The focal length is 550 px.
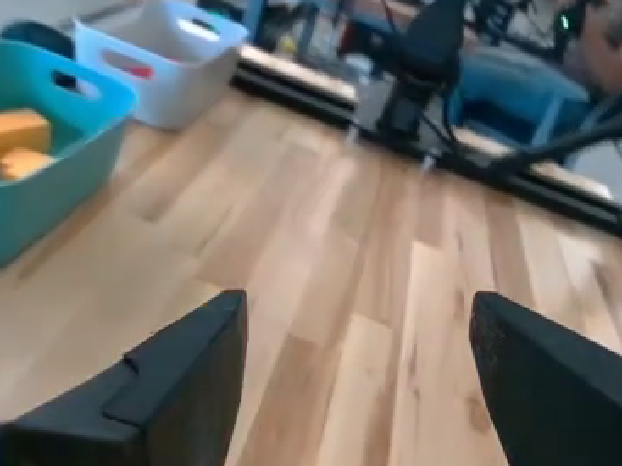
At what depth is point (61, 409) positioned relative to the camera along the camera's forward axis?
0.062m

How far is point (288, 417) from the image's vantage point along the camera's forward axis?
347 mm

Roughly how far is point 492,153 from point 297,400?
533mm

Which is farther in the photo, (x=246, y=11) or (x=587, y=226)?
(x=246, y=11)

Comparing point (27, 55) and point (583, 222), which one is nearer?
point (27, 55)

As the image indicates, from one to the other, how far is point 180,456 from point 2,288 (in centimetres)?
34.7

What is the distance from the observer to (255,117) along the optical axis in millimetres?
684

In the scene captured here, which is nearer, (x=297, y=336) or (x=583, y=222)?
(x=297, y=336)

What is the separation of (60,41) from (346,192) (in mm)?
354

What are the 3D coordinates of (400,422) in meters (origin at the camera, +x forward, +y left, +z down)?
(0.370, -0.061, 0.128)

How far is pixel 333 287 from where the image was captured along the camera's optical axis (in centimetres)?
46.4

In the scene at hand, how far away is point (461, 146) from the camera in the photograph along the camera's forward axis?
29.63 inches

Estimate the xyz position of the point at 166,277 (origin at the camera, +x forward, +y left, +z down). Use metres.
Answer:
(0.415, 0.108, 0.033)

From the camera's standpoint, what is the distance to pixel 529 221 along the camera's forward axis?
688 millimetres

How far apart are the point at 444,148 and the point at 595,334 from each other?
309 mm

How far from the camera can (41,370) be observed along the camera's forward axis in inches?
12.69

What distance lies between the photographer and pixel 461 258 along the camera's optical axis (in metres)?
0.565
